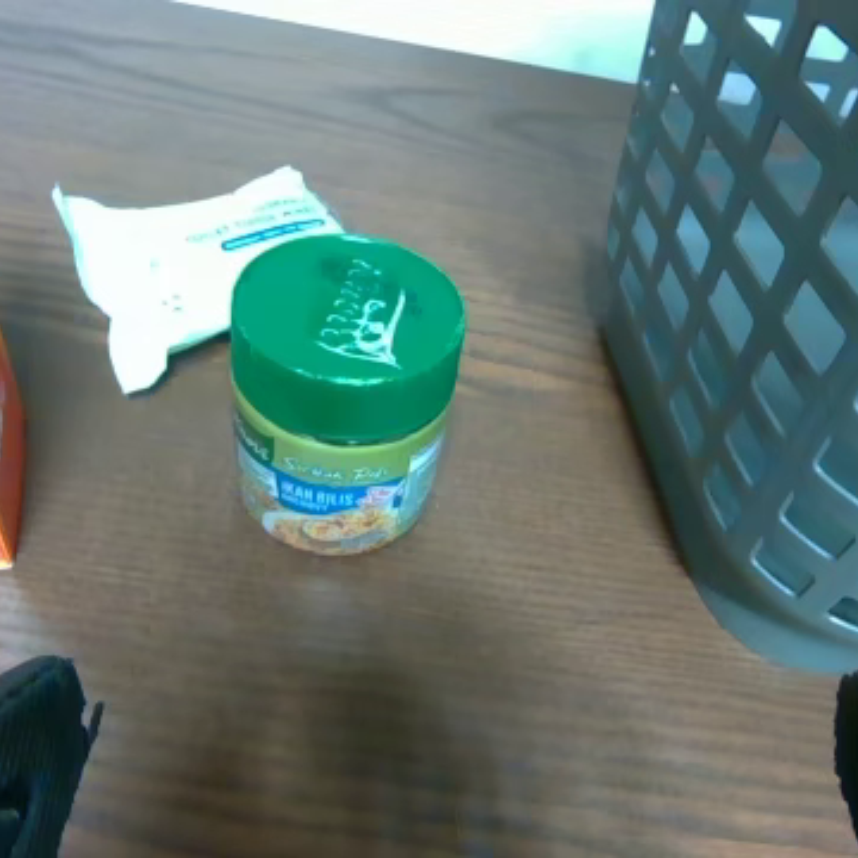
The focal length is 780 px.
If you subtract the horizontal image position of the white packet seen at (160, 258) from that of the green-lidded jar, measured from the left edge, is the result positive? yes
Moving sideways, through which edge could the white packet seen at (160, 258) leave the frame only after the longer trip: right or left? right
